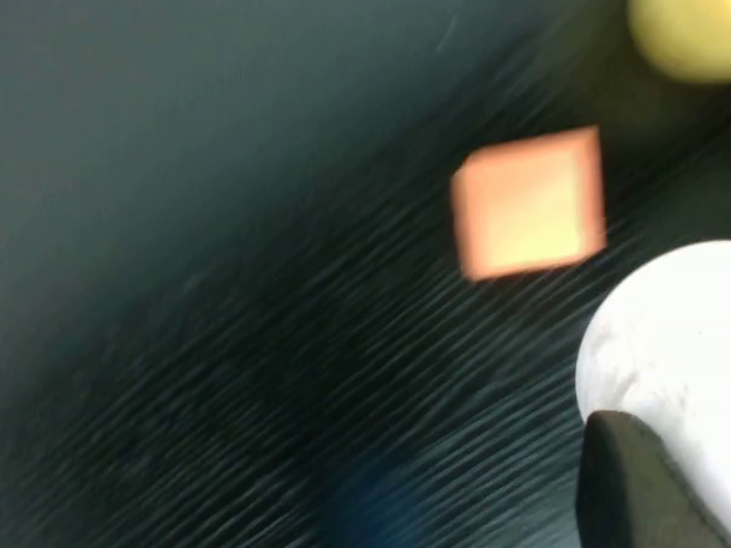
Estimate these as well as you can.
The photo places the spot at (108, 214) at a depth of 304 mm.
The spot at (697, 167) is at a depth of 300 mm.
The distance from the camera to the spot at (492, 433) is 305 mm.
